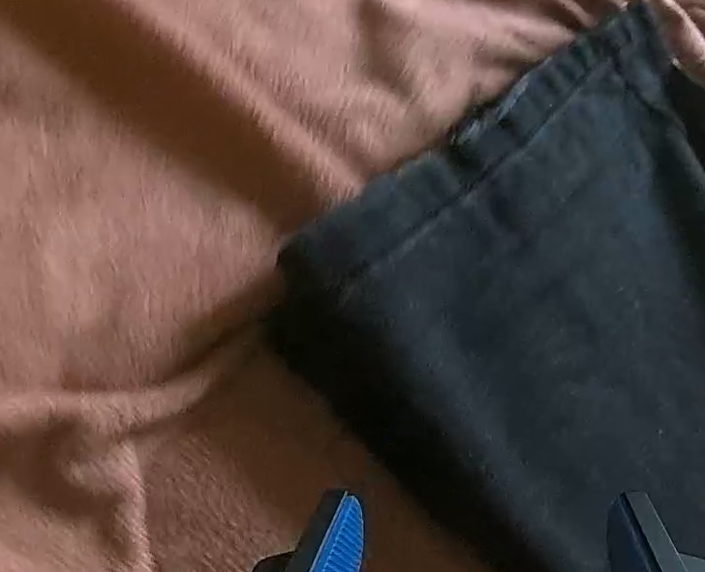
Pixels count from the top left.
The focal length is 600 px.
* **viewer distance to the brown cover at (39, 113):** 14.6cm
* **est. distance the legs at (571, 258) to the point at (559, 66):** 8.7cm
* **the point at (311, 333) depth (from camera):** 14.3cm
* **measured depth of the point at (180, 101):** 15.4cm
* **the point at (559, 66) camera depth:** 21.3cm
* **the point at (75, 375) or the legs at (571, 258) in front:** the point at (75, 375)
